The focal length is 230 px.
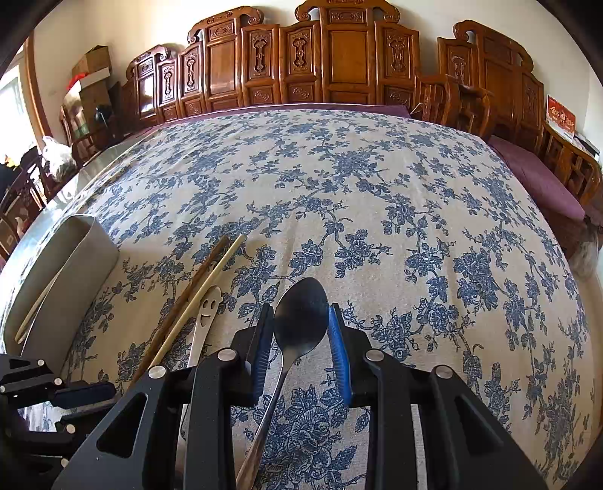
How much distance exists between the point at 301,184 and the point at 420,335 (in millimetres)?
200

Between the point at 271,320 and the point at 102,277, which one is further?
the point at 102,277

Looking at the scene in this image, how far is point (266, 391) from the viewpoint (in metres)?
0.122

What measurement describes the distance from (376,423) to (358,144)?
0.369 m

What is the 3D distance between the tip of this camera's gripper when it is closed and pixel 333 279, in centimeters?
5.3

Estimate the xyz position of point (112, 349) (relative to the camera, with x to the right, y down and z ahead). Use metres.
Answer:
(-0.161, 0.082, 0.138)

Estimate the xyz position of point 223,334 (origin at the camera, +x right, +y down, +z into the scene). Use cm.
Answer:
(-5.3, 5.6, 14.9)

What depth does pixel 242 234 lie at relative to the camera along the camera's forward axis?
0.210 m

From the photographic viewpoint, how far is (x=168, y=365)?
0.133m

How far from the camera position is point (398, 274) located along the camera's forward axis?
170mm

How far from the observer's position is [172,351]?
141mm

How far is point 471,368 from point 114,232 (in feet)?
1.354

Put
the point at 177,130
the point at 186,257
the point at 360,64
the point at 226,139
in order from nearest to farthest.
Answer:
the point at 186,257 → the point at 226,139 → the point at 177,130 → the point at 360,64

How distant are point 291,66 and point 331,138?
0.948 metres

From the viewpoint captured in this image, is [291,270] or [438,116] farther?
[438,116]

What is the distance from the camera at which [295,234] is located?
0.682ft

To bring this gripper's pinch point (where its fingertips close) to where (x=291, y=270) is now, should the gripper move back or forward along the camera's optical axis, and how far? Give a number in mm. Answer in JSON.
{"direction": "forward", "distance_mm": 53}

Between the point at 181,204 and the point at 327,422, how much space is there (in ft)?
0.907

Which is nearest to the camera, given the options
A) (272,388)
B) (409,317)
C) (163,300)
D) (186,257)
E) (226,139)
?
(272,388)

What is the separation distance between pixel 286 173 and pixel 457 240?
0.209 m

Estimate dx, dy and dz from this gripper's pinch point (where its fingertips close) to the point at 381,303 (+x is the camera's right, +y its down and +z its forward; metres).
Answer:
(0.056, -0.001, 0.026)

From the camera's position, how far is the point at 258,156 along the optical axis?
0.325 m

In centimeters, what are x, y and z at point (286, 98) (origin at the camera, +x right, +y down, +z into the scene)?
(-7.4, -81.6, 101.4)

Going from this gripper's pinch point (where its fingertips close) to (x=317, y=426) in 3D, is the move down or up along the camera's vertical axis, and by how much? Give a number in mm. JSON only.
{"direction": "down", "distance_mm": 62}

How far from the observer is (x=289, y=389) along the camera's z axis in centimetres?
12.3

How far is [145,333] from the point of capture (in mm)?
149

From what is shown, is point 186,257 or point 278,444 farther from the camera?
point 186,257
